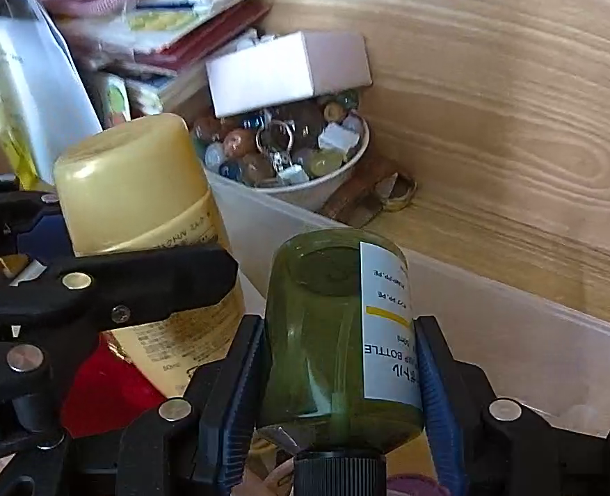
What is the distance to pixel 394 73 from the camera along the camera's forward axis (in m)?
0.251

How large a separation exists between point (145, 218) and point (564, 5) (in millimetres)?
220

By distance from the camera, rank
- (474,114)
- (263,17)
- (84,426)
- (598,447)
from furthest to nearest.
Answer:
(263,17) → (474,114) → (84,426) → (598,447)

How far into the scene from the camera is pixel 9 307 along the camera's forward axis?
0.072m

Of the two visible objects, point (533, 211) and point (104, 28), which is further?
point (533, 211)

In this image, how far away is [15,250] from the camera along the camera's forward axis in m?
0.118

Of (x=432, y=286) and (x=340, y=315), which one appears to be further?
(x=432, y=286)

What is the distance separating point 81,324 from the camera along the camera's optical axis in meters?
0.083

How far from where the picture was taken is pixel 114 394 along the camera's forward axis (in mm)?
142

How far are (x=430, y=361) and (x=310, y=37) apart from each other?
172mm

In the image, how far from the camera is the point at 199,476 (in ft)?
0.226

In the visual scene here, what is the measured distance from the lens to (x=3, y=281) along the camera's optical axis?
0.238 metres

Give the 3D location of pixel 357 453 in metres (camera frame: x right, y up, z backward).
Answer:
(0.011, -0.046, -0.087)

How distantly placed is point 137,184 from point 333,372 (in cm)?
6.7

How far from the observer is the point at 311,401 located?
3.53 inches

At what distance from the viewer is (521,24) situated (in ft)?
0.619

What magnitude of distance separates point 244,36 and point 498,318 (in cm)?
22.3

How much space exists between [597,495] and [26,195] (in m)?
0.172

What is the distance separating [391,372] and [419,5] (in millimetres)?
211

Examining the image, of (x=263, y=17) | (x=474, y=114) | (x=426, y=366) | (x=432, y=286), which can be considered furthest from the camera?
(x=263, y=17)

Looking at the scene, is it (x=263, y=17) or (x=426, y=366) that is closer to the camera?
(x=426, y=366)

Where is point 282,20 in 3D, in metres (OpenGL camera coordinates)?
(-0.018, 0.155, -0.264)

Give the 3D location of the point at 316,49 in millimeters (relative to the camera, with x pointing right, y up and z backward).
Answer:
(5, 101, -204)
